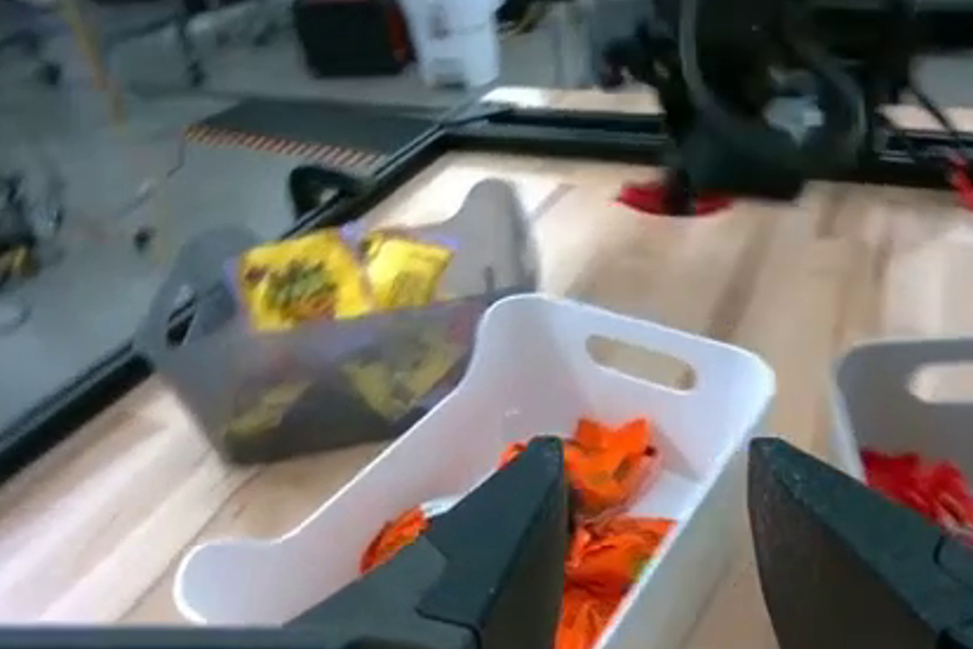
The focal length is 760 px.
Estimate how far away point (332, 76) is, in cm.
396.7
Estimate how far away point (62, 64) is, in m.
4.437
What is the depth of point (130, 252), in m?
2.587
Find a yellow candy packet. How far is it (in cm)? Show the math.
Location: (304, 283)
Edge pixels: (240, 297), (362, 268)
Span in pixels = sqrt((362 - 240)^2 + (297 - 268)^2) = 125 px
Actual span ≈ 6.8 cm
Depth = focal length * actual span / span in pixels = 760 * 6.8 / 125 = 41.3 cm
